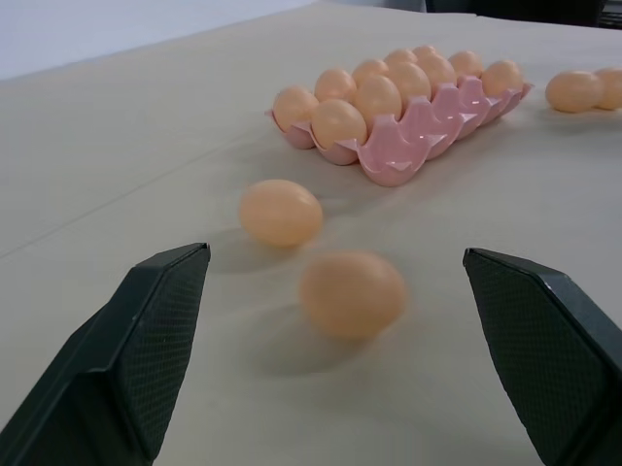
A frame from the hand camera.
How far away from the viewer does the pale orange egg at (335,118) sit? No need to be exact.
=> 264 mm.
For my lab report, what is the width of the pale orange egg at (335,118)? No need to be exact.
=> 37 mm.
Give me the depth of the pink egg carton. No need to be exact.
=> 257 mm.
